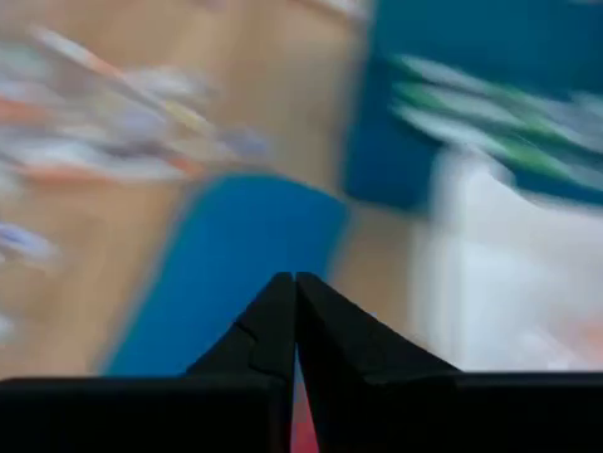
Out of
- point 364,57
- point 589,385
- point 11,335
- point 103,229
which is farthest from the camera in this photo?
point 364,57

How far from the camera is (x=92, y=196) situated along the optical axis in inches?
10.15

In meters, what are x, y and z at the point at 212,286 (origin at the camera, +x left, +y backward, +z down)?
(0.053, -0.240, 0.035)

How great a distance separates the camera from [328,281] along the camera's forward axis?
253 mm

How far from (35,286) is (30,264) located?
0.015 meters

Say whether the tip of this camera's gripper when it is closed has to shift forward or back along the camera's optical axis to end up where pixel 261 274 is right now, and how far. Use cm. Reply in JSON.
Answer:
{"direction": "forward", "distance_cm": 13.8}

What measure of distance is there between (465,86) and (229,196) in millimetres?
217

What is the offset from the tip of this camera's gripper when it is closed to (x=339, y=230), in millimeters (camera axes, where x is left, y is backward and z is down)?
(-23, -160, -15)

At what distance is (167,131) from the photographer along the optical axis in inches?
11.36

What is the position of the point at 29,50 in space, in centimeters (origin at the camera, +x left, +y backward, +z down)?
(22.1, -31.1, -14.2)

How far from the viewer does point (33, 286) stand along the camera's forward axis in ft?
0.736

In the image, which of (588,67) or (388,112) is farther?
(588,67)

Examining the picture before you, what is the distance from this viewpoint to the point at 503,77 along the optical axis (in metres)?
0.359

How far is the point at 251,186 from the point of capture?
278 millimetres

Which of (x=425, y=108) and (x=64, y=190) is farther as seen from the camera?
(x=425, y=108)

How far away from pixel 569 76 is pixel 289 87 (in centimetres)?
24.2

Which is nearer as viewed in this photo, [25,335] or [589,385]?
[589,385]

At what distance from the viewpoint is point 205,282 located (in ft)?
0.788

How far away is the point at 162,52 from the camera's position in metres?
0.330

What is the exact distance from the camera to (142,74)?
1.031 feet

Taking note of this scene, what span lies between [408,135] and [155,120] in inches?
7.46

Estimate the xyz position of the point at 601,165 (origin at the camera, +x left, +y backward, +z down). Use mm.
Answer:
(-218, -318, -45)

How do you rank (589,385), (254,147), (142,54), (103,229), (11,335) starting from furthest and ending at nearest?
(142,54) > (254,147) > (103,229) > (11,335) > (589,385)

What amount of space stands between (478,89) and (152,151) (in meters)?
0.262

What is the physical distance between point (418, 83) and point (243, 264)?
21.2 cm

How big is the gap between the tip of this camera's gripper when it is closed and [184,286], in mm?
147

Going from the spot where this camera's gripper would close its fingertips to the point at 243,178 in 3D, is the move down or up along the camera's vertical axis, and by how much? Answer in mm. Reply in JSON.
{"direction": "up", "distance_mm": 51}
